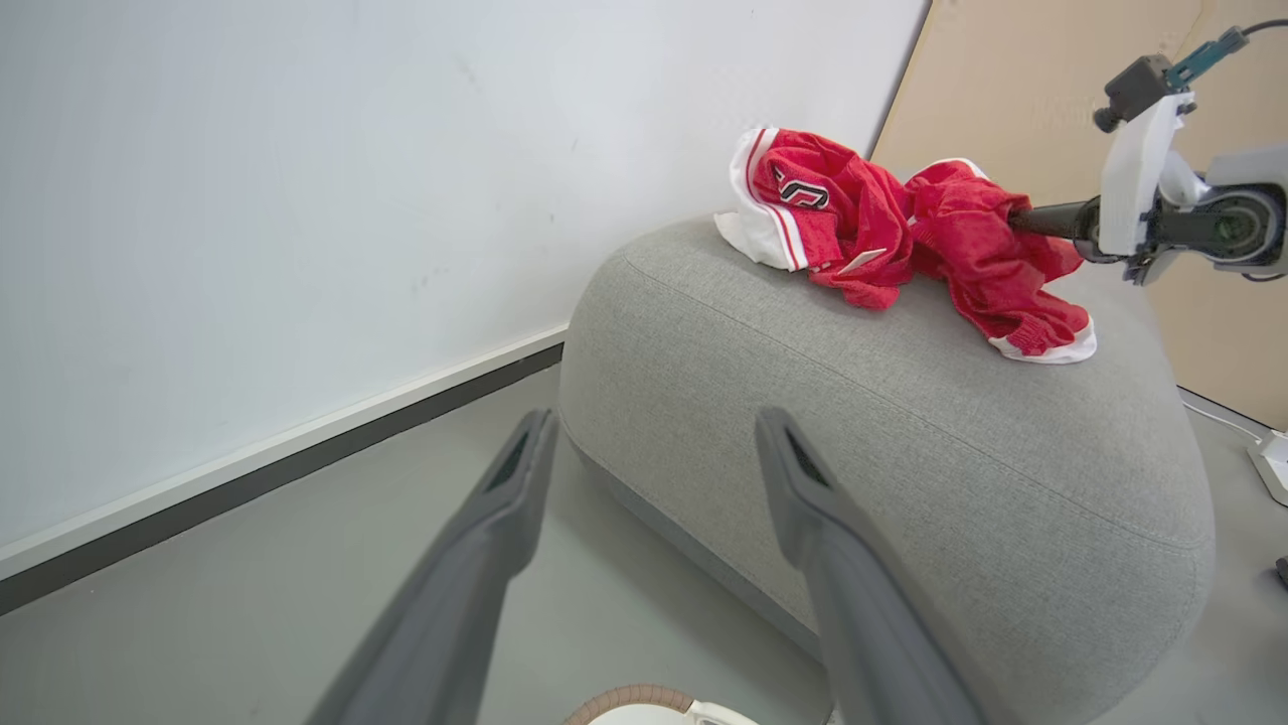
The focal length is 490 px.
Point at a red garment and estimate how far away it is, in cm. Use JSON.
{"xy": [829, 218], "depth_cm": 42.3}
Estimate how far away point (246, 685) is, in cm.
40.8
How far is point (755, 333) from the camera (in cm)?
40.9
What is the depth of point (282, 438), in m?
0.54
